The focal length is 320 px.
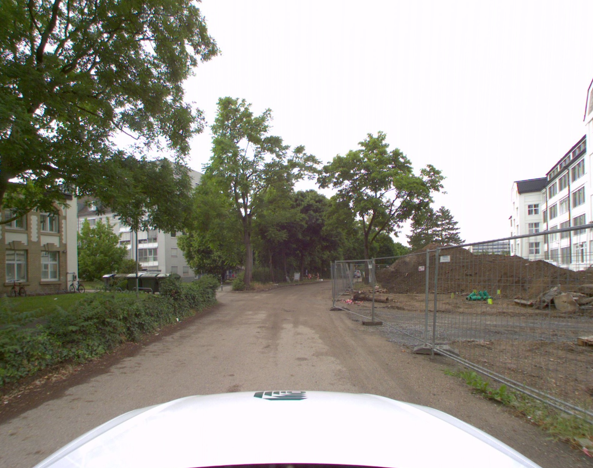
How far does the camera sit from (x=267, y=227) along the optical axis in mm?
26582

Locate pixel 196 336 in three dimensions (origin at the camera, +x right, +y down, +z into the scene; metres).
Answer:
(-2.38, 2.41, 7.19)

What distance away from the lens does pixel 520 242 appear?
2890 inches

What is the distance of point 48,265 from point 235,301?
17039mm

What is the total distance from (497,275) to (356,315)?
1170cm

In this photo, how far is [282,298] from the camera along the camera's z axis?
17.4 metres

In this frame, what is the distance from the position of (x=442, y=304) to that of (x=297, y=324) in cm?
740

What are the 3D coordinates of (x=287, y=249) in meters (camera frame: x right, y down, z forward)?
(-1.03, 1.66, 33.43)

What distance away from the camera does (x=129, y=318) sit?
6750 mm

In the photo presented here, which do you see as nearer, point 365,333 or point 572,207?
point 365,333

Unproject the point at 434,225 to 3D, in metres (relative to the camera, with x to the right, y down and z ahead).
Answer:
(32.87, -1.84, 79.70)

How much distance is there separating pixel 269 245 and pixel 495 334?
2325 centimetres

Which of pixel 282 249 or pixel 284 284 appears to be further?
pixel 282 249

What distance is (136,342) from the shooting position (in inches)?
251

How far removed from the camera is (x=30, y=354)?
402 centimetres

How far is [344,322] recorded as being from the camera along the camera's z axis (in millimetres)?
9490

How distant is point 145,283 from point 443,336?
18.7 meters

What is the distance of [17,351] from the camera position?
384cm

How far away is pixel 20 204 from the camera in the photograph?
27.4 feet

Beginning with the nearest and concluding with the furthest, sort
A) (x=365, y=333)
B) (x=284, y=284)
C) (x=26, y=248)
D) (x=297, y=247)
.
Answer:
(x=365, y=333)
(x=26, y=248)
(x=284, y=284)
(x=297, y=247)

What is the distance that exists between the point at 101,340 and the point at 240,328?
11.7 ft

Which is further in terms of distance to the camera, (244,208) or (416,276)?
(244,208)

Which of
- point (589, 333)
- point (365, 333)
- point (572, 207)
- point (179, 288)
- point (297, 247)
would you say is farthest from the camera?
point (572, 207)
